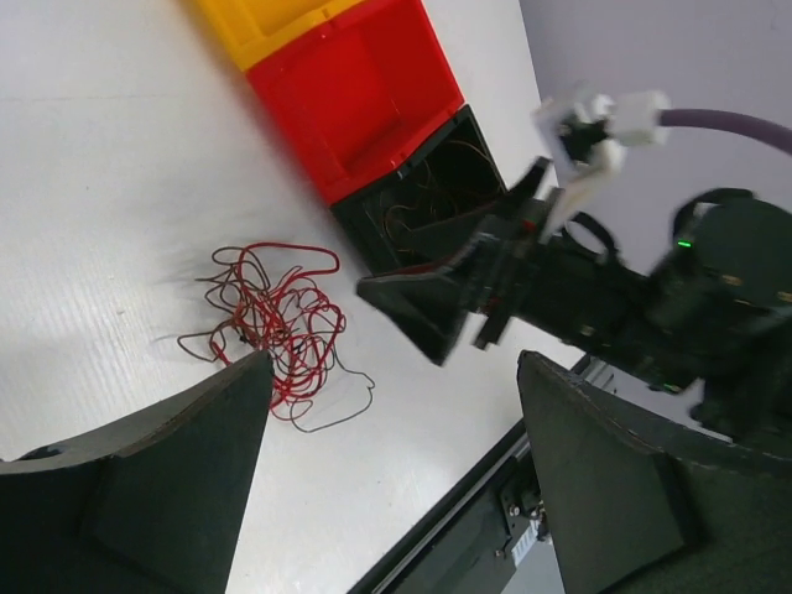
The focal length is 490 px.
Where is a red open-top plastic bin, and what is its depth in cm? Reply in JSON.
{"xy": [361, 87], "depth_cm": 48.6}
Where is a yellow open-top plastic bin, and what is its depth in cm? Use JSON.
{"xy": [254, 27], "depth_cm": 35.5}
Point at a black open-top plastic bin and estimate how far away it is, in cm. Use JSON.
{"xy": [449, 178], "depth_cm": 54.6}
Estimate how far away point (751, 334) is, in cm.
22.4
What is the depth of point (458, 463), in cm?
57.0
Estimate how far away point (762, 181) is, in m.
0.66
